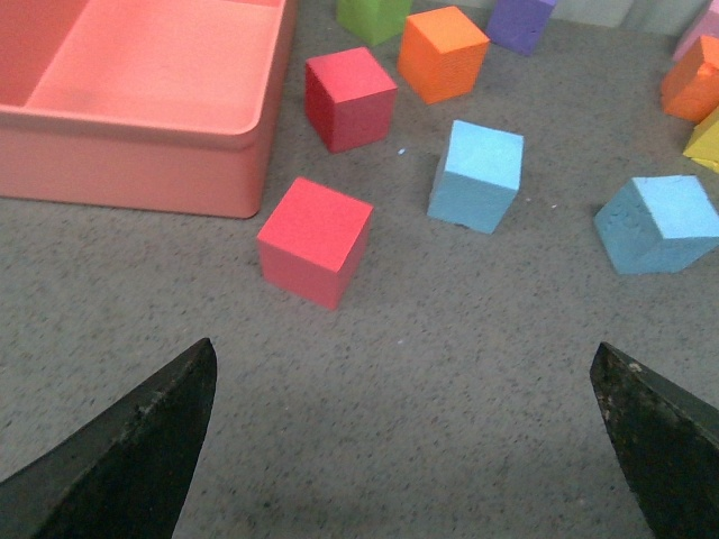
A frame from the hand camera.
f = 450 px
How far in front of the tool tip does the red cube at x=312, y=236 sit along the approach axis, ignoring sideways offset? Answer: 18.7 centimeters
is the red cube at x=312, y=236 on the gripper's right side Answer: No
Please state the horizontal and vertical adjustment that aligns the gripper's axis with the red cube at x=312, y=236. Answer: Left by 4.0 centimeters / down by 5.7 centimeters
